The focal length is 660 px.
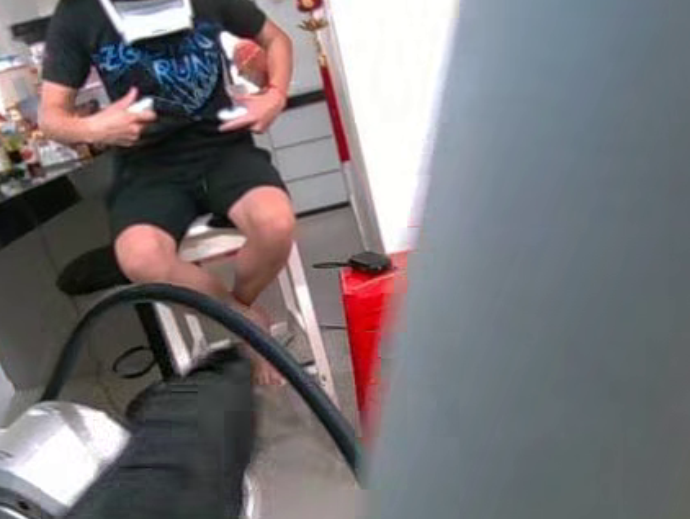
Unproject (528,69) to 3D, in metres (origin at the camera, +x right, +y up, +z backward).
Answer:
(0.025, 0.026, -0.091)

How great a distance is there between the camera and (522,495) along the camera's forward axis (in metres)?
0.072

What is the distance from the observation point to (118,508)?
64mm

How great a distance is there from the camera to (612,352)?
0.067 metres

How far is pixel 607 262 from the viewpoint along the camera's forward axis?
0.215 feet

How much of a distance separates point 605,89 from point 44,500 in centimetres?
23.9

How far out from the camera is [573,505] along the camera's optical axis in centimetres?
7.1

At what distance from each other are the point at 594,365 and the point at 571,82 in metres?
0.041

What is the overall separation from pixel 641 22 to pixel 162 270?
4.716 ft

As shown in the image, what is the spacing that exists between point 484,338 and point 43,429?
0.789 feet

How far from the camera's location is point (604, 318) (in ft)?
0.219

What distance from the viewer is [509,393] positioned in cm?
7.2

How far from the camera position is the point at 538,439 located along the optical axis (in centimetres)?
7.1

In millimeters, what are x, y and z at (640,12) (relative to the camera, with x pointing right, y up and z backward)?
(37, 31, -84)
